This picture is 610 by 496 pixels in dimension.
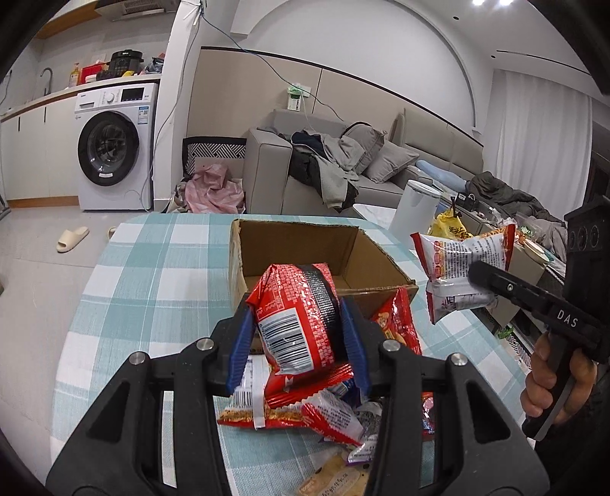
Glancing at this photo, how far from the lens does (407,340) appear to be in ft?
0.80

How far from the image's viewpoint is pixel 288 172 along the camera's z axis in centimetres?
143.2

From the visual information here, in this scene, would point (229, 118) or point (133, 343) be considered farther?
point (229, 118)

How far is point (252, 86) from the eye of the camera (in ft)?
6.34

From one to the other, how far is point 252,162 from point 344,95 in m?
1.55

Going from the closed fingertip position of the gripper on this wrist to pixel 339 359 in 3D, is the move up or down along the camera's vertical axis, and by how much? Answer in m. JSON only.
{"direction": "down", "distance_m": 0.021}

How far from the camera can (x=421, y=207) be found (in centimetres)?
84.9

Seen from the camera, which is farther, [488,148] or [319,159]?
[488,148]

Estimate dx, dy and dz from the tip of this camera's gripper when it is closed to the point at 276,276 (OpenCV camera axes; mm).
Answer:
(-10, -17, -20)

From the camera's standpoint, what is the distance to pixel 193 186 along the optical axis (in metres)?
1.78

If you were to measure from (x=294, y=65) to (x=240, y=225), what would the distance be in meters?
2.36

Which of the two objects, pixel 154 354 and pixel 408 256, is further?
pixel 408 256

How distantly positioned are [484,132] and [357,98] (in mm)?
2775

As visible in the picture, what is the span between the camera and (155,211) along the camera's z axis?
152.3 cm

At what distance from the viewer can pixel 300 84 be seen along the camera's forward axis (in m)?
2.06

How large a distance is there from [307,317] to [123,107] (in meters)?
1.84

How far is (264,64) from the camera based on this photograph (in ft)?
6.06

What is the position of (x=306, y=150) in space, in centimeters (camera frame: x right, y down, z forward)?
(5.3, -65.3, 164.3)

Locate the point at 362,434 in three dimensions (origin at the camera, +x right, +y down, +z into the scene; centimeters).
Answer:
(6.5, 20.1, 17.3)

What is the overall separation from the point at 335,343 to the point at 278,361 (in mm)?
27

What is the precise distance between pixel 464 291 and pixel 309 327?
12.6 centimetres

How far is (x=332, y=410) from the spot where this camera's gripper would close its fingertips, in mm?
141

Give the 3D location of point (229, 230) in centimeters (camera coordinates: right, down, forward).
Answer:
(-17.9, -2.4, 58.2)

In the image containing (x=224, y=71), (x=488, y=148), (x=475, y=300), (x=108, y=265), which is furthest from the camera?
(x=488, y=148)

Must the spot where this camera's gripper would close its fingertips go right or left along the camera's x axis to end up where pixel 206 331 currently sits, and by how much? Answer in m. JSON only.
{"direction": "left", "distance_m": 0.139}

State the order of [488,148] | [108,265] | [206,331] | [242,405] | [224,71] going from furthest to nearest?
[488,148] > [224,71] > [108,265] > [206,331] > [242,405]

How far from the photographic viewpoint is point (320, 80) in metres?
2.09
